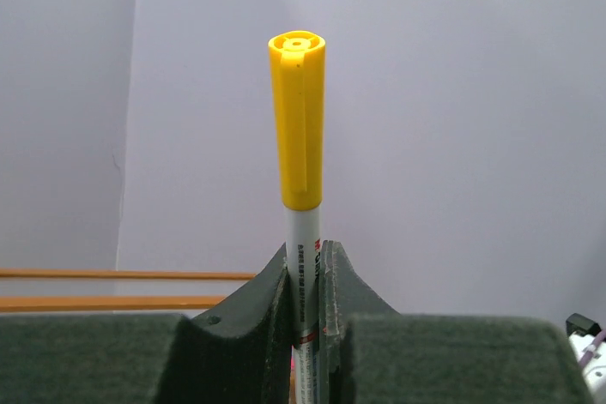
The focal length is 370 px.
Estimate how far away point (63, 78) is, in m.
0.64
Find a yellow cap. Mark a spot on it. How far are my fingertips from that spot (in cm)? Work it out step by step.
Where the fingertips would meet: at (310, 249), depth: about 14.9 cm
Yellow cap: at (299, 45), depth: about 7.9 cm
Ahead = object depth - fingertip depth = 7.9 - 14.9 = -7.0 cm
Right of the fingertips: about 0.1 cm
Down from the fingertips: about -5.2 cm
Straight-line distance = sqrt(ahead^2 + right^2 + down^2) = sqrt((-7.0)^2 + 0.1^2 + (-5.2)^2) = 8.7 cm
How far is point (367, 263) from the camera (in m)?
0.74
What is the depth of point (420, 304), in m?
0.73
